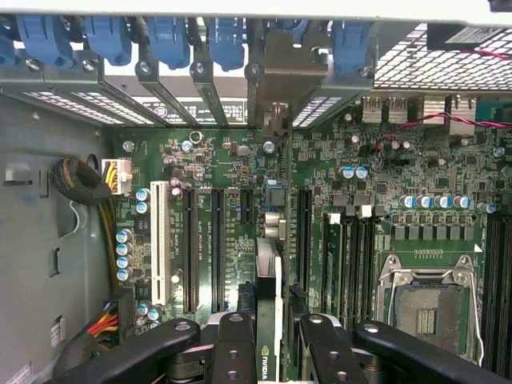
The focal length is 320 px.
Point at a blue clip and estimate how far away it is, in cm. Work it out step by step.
Pixel: (173, 35)
Edge pixels: (150, 45), (187, 39)
Apparent span = √((187 - 150)² + (45 - 39)²) = 37 px
Physical span ≈ 1.2 cm
Distance = focal length · physical span / apparent span = 320 · 1.2 / 37 = 10.4 cm
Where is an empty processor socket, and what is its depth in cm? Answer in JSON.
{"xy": [423, 308], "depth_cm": 23.5}
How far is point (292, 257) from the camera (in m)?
0.23
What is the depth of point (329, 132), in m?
0.23
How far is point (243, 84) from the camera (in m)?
0.13
